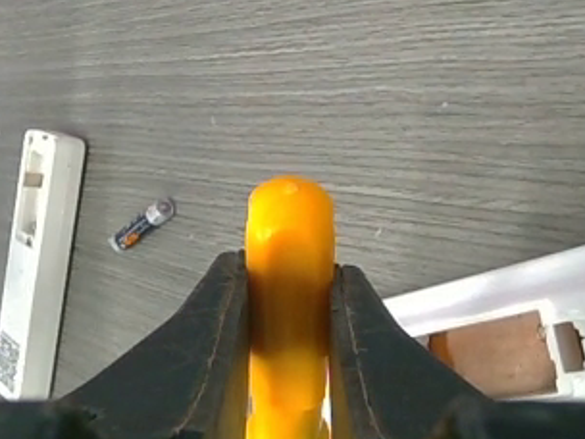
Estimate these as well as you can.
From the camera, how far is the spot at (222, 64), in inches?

Estimated at 12.8 in.

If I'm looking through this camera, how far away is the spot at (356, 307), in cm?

About 11.2 cm from the camera.

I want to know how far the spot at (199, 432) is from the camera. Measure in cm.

Roughly 6.7 cm.

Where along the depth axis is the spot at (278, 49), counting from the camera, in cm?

Close to 29.9 cm.

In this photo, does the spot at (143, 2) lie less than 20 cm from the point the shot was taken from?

No

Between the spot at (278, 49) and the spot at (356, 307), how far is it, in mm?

204 mm or so.

